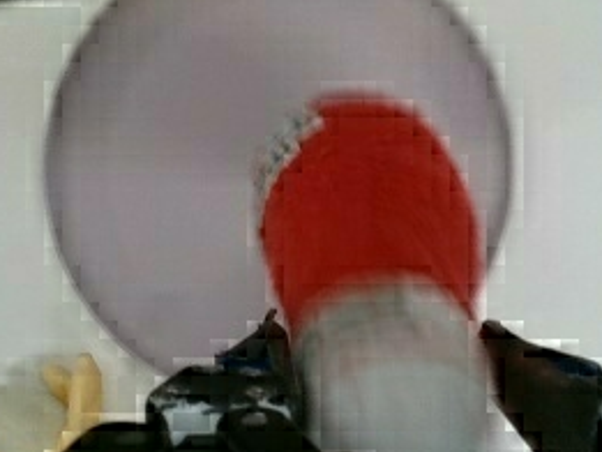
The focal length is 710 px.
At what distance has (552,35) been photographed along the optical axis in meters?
0.41

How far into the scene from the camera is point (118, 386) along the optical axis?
0.39 m

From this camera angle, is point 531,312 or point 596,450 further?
point 531,312

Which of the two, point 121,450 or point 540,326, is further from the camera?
point 540,326

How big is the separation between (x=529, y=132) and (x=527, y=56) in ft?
0.14

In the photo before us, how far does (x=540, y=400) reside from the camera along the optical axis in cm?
14.8

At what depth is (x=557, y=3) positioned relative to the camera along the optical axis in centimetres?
40.9

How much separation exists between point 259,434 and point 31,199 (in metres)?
0.31

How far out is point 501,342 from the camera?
0.537 ft

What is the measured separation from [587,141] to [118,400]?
0.976 ft

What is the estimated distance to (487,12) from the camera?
0.40 metres

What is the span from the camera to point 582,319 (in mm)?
412

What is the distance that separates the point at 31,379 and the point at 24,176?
11.0cm

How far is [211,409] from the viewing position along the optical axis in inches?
4.43

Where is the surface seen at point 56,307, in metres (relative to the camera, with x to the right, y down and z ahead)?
(-0.132, 0.044, 0.378)

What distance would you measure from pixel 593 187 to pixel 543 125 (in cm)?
4.5

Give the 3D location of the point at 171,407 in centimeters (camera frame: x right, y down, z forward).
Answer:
(-2.1, 2.9, 11.4)

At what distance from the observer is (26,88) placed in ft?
1.22

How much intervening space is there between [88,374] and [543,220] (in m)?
0.26

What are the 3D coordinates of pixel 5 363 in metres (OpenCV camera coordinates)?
(-0.160, 0.074, 0.377)
